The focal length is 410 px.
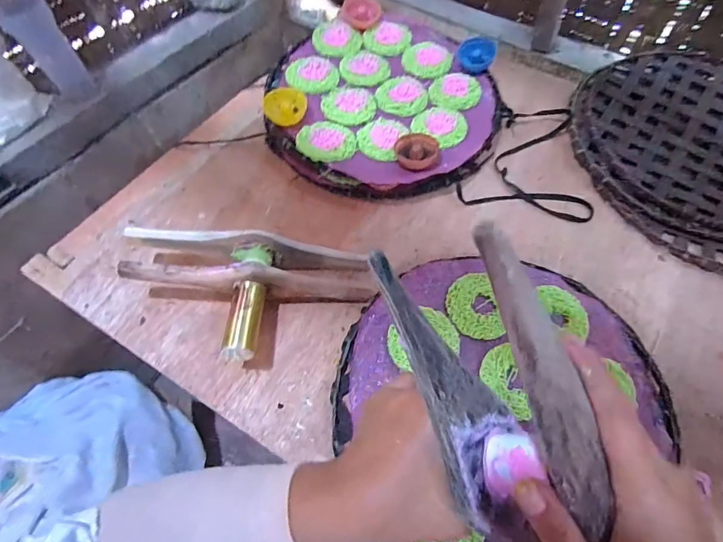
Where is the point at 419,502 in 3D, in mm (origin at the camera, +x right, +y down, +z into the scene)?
(32, 127, 225)

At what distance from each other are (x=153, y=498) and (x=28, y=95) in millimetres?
830

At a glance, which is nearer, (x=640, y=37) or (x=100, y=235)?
(x=100, y=235)

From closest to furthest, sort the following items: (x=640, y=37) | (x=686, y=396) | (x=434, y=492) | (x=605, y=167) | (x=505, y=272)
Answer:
1. (x=505, y=272)
2. (x=434, y=492)
3. (x=686, y=396)
4. (x=605, y=167)
5. (x=640, y=37)

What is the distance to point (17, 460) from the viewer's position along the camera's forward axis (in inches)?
36.48

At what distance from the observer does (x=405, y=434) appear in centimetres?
24.2

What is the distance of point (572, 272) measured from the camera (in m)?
0.513

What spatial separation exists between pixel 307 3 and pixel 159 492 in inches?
45.32

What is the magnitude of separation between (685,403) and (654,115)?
439 mm

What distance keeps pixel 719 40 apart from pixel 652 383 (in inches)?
25.67

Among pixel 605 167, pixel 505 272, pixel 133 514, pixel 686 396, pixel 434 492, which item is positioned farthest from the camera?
pixel 605 167

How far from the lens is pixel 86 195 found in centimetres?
87.3

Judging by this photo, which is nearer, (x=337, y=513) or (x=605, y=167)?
(x=337, y=513)

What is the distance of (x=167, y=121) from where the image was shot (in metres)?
0.961

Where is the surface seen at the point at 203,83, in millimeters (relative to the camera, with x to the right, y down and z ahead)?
(-379, -455, 994)

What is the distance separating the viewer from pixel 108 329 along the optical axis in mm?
492

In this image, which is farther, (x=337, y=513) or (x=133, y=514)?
(x=133, y=514)

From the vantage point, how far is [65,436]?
954mm

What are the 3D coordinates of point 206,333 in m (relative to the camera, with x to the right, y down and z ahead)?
(-0.179, 0.071, 0.486)

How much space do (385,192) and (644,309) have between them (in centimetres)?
36.0

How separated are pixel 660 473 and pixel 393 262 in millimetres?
373

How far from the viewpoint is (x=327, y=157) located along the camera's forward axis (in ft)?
1.813

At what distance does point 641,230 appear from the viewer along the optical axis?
53.2 centimetres
